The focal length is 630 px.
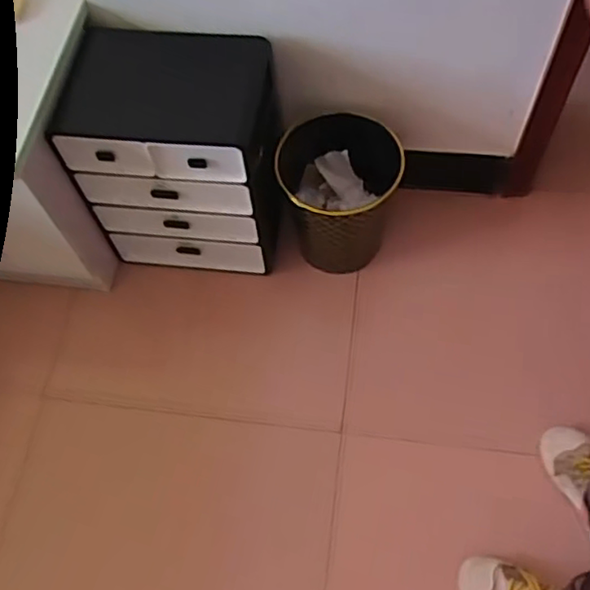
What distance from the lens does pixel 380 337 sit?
1355mm

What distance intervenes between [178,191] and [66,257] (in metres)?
0.258

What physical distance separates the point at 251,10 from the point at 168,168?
28.7cm

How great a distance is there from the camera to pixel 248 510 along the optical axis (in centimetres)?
119.4

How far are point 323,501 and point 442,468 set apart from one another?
227mm

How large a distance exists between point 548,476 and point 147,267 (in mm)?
887

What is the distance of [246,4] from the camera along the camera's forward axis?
99.9cm

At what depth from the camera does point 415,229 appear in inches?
52.26

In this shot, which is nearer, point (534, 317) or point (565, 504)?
point (565, 504)

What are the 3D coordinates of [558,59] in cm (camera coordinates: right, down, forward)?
(44.7, -40.0, 107.0)

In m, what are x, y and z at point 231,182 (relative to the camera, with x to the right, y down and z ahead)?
(-0.107, -0.190, 1.067)

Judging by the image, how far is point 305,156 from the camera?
50.05 inches

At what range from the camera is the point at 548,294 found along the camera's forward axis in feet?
4.275

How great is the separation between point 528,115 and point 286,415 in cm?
73.1

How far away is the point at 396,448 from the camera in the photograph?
3.847ft

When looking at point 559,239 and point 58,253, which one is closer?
point 58,253

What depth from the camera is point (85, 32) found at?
1.107m

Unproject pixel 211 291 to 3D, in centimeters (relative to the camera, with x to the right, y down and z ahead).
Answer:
(-18.2, -0.8, 137.2)

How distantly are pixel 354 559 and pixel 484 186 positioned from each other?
2.638ft

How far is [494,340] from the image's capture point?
1340 millimetres
